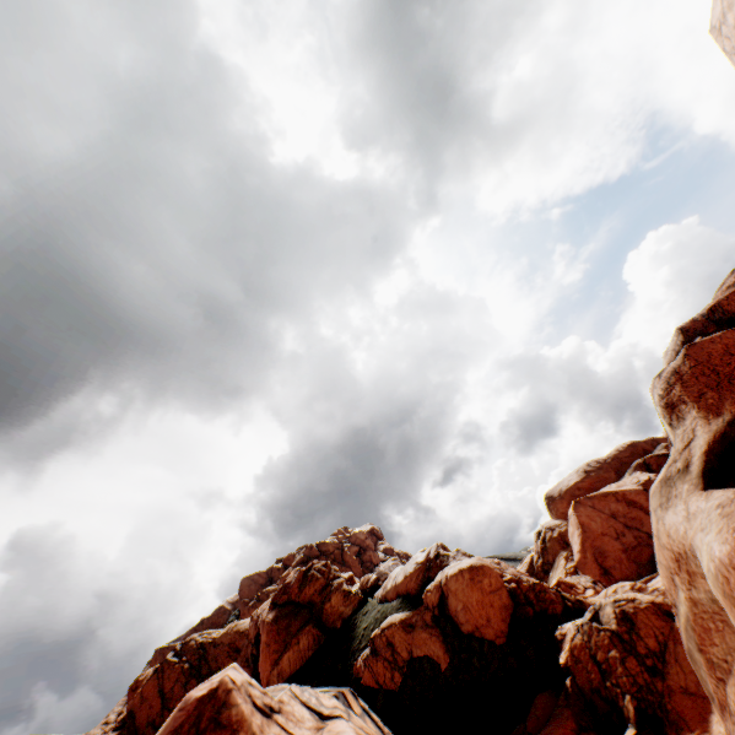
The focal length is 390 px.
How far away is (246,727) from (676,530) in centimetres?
1112

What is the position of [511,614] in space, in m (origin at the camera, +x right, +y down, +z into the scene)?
(9.93, 16.94, 26.88)

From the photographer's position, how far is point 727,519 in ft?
18.5

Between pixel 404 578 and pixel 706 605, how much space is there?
30.7 m

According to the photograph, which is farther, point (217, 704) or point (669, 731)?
point (669, 731)

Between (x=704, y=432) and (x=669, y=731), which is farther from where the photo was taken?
(x=669, y=731)

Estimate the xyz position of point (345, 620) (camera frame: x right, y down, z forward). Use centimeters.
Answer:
(-221, 2609, 4056)

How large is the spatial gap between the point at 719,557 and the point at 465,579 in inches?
1037

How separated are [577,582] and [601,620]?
23286 millimetres

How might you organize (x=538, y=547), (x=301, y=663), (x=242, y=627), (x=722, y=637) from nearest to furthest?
(x=722, y=637) → (x=301, y=663) → (x=242, y=627) → (x=538, y=547)

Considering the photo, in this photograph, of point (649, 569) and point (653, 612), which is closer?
point (653, 612)

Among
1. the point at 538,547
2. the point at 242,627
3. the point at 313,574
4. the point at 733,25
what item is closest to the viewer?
the point at 733,25

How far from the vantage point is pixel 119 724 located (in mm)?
51730

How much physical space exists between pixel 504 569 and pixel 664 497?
1120 inches

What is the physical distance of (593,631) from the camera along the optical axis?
2110 centimetres

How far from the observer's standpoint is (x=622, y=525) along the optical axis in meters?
51.9

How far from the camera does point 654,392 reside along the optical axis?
11.7 m

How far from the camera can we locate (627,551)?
48.9 metres

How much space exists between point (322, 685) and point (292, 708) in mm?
28236

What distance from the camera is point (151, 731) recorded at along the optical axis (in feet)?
155

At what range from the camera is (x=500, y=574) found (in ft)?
104

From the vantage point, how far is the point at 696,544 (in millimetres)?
6500

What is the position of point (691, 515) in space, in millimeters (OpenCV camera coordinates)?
(6395, 2913, 7663)
